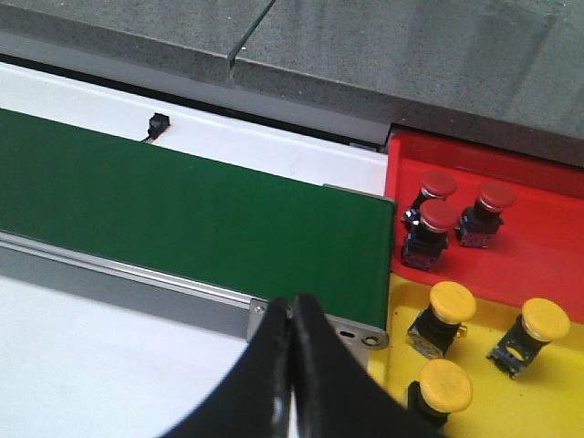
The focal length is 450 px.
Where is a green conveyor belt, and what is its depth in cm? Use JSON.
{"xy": [254, 233], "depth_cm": 40.7}
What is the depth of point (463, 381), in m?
0.323
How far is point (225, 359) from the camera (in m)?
0.395
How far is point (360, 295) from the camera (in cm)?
37.4
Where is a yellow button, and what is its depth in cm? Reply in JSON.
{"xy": [444, 383], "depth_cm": 32.0}
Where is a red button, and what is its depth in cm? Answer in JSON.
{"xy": [439, 182], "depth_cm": 47.3}
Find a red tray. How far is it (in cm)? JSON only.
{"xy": [534, 257], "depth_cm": 51.7}
